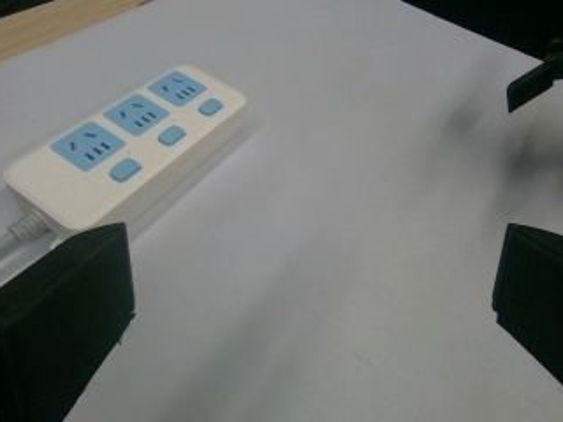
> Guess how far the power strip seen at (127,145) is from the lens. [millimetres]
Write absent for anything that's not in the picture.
About 251 mm
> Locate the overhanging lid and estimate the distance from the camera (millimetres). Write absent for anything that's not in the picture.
absent
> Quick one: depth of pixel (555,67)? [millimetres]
About 299 mm
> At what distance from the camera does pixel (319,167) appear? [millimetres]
About 311 mm
